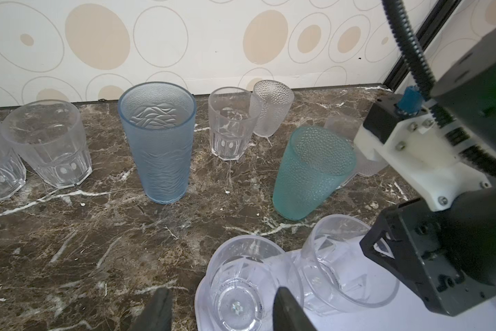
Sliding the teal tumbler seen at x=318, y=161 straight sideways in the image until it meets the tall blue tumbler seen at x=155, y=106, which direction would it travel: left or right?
left
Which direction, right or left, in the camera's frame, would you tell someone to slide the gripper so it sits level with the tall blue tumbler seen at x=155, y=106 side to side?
left
